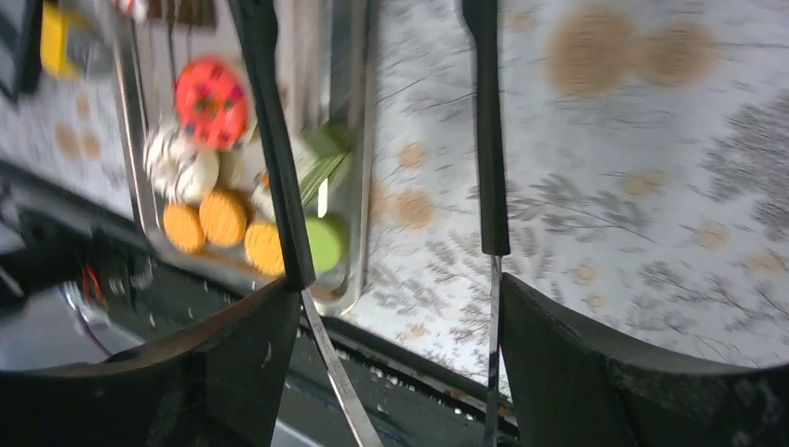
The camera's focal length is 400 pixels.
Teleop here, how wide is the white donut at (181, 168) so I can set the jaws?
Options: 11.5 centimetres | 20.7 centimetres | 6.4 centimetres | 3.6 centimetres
6.4 centimetres
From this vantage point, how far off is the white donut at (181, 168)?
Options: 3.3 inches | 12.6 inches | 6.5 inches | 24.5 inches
12.6 inches
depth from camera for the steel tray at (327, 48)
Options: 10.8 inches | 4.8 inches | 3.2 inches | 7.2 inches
10.8 inches
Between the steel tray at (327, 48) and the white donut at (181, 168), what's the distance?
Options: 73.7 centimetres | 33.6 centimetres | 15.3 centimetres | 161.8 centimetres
15.3 centimetres
